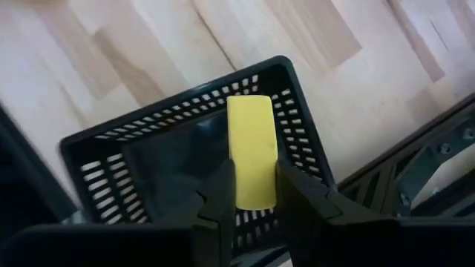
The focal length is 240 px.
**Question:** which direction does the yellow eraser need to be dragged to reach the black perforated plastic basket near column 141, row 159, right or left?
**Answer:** Left

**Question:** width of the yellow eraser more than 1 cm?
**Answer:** Yes

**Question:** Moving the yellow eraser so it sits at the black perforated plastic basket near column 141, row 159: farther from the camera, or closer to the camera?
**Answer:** Farther

